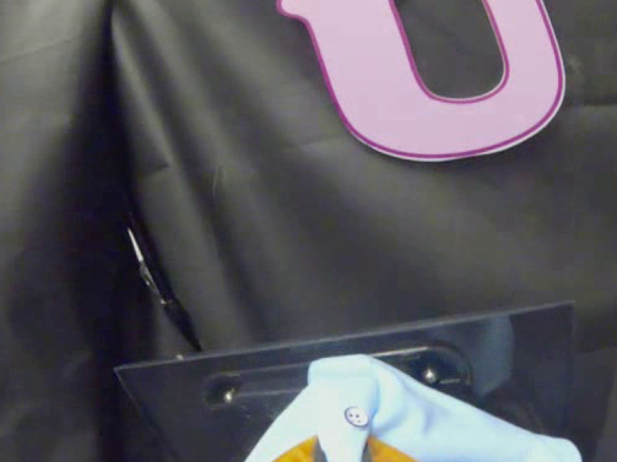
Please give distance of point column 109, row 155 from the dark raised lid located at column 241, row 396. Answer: 0.354 m
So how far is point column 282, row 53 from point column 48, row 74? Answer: 0.283 m
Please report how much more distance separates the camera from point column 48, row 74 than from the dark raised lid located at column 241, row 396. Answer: 0.094 m
